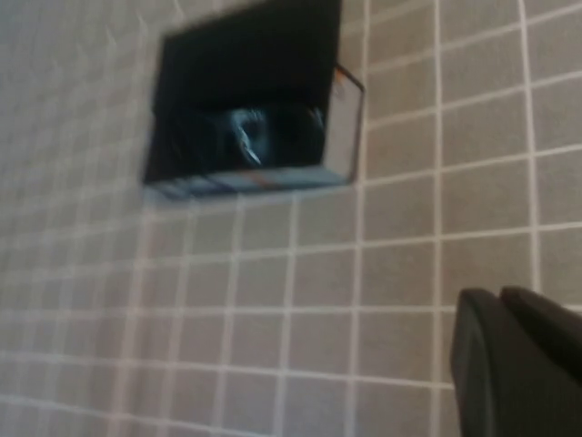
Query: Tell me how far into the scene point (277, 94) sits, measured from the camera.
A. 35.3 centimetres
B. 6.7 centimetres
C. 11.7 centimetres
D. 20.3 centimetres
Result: A
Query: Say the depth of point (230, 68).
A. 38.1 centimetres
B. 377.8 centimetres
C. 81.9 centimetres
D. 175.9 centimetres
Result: A
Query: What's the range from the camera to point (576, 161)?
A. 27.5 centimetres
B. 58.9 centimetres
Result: A
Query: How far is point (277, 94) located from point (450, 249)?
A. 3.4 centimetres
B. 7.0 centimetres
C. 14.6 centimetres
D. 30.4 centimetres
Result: C
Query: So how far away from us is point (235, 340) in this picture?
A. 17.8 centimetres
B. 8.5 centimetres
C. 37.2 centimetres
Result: C
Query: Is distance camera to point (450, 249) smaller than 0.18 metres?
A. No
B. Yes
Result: A
